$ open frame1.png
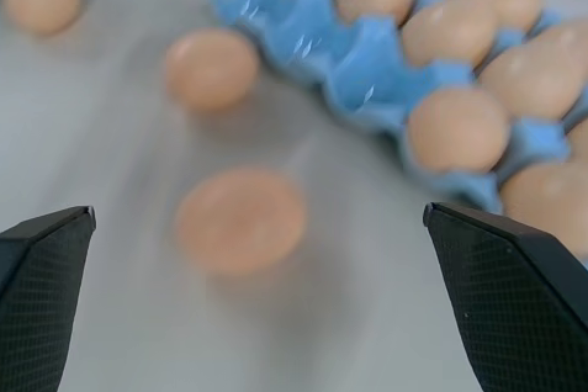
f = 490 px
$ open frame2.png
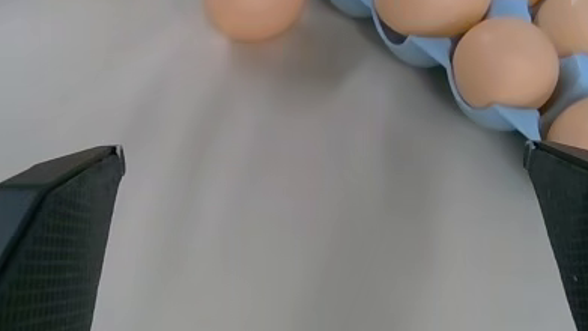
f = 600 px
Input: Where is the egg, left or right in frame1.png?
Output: Right.
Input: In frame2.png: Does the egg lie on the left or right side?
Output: Right.
